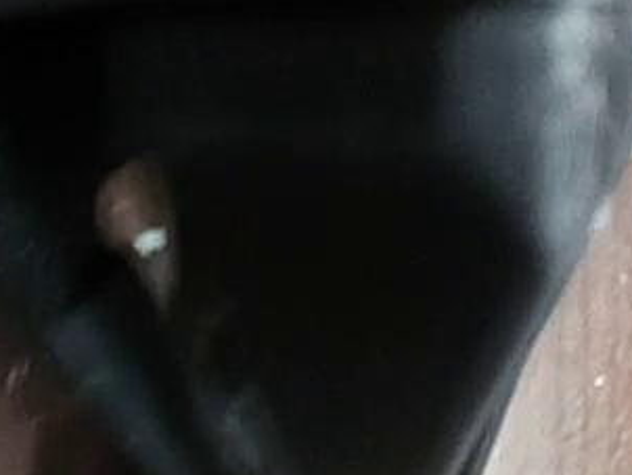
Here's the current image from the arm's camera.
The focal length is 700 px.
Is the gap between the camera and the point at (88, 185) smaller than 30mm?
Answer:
No
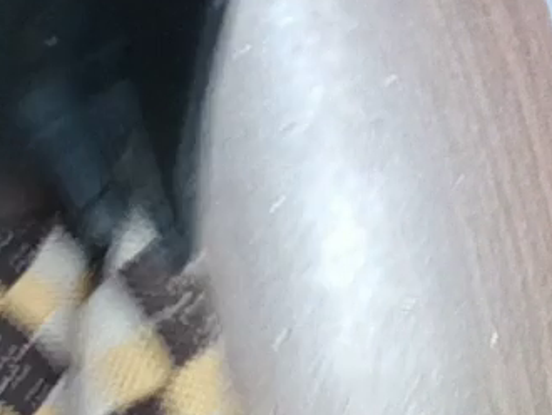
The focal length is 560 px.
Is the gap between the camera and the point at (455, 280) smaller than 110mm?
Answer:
No
